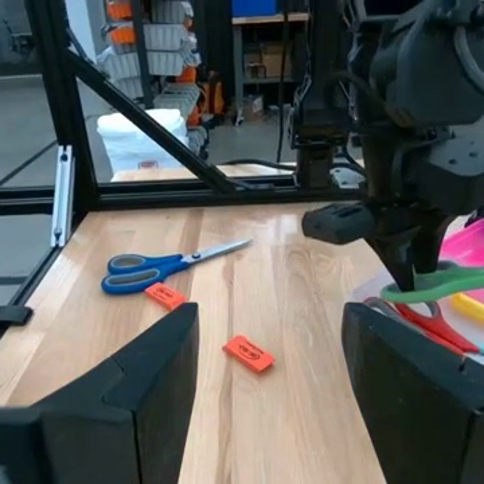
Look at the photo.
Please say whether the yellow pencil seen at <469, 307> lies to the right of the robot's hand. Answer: yes
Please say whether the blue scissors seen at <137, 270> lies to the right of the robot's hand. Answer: no
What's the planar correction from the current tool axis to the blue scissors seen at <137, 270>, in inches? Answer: 4.6 inches to the left, then 5.9 inches down
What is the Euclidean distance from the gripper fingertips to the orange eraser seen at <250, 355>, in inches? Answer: 11.1 inches
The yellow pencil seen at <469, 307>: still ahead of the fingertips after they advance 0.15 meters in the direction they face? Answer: yes
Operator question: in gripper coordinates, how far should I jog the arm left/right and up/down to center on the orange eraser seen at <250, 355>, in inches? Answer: 0.3 inches to the right, then 6.6 inches down
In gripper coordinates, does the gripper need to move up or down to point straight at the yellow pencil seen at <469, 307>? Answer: down
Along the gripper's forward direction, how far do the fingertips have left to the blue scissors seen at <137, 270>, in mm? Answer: 363 millimeters
